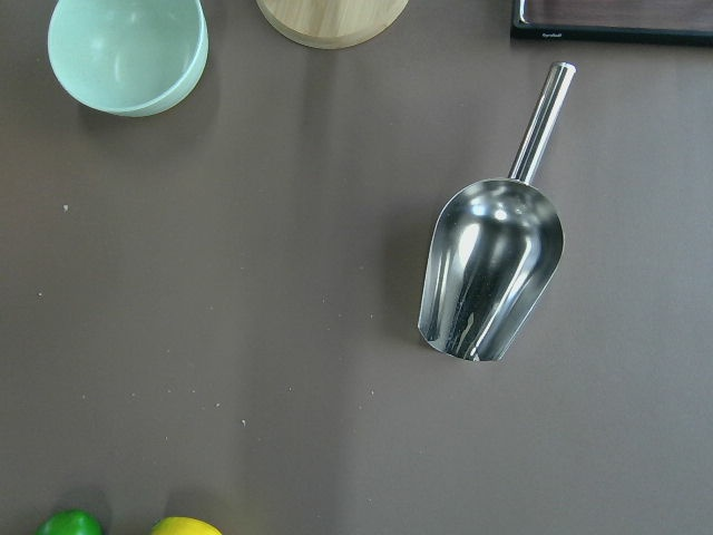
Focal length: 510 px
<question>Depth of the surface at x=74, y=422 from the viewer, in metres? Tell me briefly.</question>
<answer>Around 0.457 metres.</answer>
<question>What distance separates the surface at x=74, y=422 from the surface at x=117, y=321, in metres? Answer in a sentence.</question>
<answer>I get 0.097 metres.</answer>
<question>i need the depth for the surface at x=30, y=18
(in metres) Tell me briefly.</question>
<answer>0.496 metres, roughly.</answer>
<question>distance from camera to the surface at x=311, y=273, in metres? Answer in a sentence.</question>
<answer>The depth is 0.450 metres.</answer>
